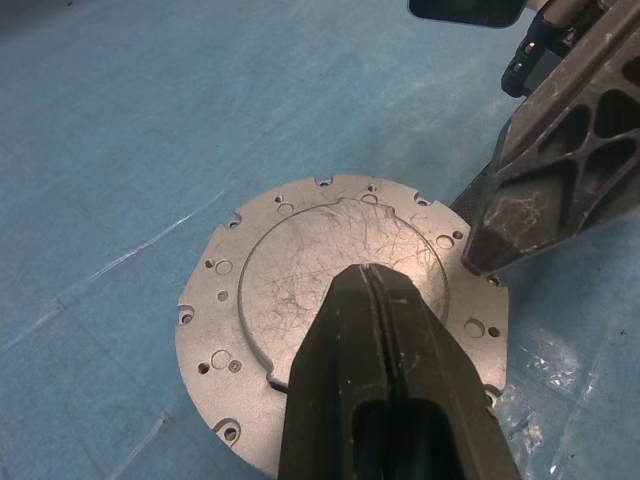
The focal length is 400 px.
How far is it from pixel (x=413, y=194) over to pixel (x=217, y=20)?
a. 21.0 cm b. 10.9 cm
a. 21.0 cm
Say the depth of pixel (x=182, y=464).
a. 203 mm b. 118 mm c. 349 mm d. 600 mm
b. 118 mm
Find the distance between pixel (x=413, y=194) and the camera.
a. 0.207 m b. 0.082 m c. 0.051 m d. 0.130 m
d. 0.130 m
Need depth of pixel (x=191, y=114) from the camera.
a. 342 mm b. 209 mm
b. 209 mm
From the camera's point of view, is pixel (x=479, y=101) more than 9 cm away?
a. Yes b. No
a. Yes
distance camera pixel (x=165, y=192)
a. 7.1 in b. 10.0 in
a. 7.1 in
